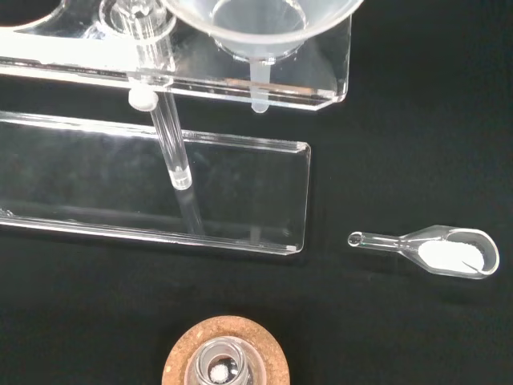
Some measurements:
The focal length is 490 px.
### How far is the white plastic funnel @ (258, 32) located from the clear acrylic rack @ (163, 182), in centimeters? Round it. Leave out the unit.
19

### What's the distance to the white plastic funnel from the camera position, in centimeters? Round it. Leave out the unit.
22

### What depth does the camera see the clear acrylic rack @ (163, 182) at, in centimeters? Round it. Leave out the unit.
39

